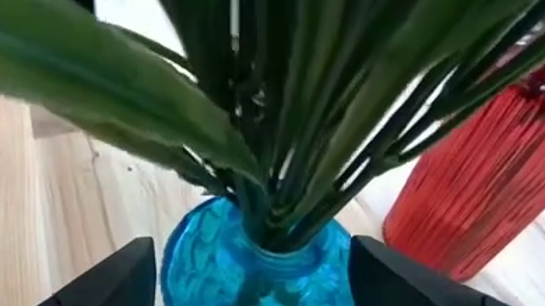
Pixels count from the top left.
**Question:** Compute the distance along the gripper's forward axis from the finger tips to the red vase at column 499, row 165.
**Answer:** 6.5 cm

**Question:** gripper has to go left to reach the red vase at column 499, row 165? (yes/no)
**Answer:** no

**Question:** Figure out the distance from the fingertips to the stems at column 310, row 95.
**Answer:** 4.9 cm

